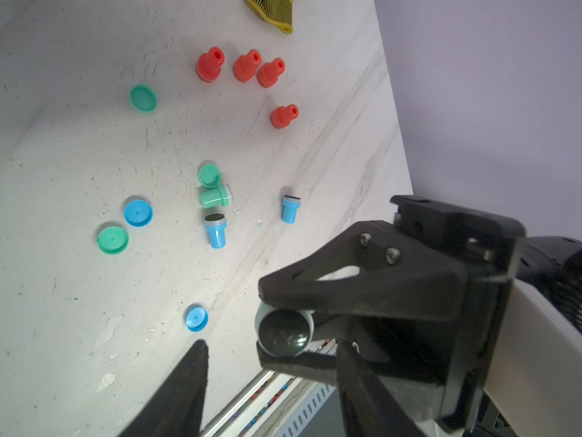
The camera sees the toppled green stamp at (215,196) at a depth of 28.2 centimeters.
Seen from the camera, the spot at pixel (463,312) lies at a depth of 10.6 centimeters.
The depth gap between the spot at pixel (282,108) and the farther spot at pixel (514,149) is 15.6 centimeters.
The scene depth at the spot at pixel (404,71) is 55.5 centimeters.
